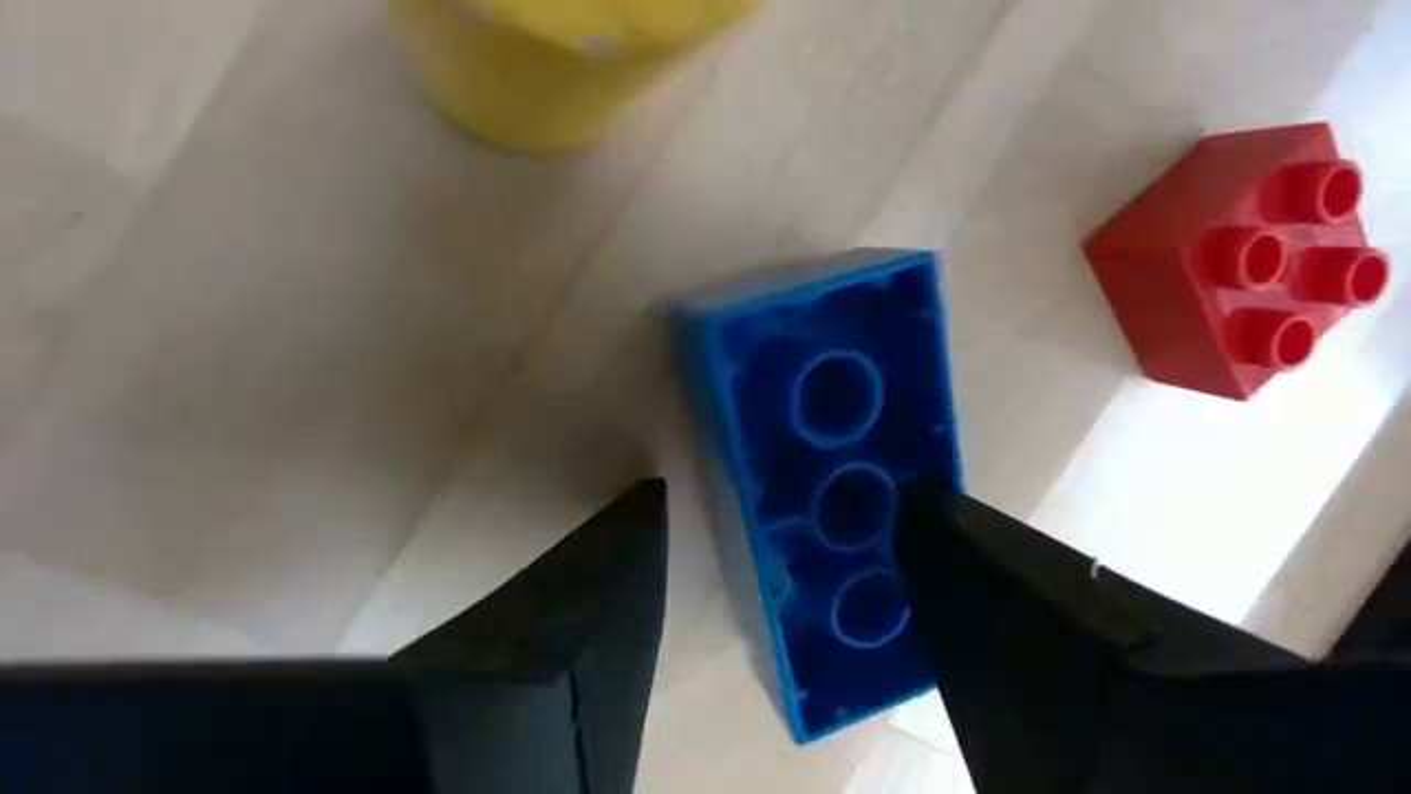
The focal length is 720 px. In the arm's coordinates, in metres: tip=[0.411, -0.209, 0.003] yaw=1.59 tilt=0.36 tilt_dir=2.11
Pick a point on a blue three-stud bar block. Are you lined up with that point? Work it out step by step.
Blue three-stud bar block: at (836, 497)
Going straight down, the gripper lands at: (773, 520)
Error right in the image ≈ 0.003 m
Error up in the image ≈ 0.007 m
Image right, in the arm's axes = (cos(yaw), sin(yaw)) = (cos(1.59), sin(1.59)) = (-0.019, 1.000)
Image up, in the arm's axes = (-sin(yaw), cos(yaw)) = (-1.000, -0.019)
Move = error right * image right + error up * image up = 0.003 * (-0.019, 1.000) + 0.007 * (-1.000, -0.019) = (-0.007, 0.003) m
Goal = tip + move = (0.411, -0.209) + (-0.007, 0.003) = (0.404, -0.206) m
Distance to move = sqrt((-0.007)^2 + 0.003^2) = 0.008 m
Lined up (within 0.02 m)? 0.008 < 0.02, so yes
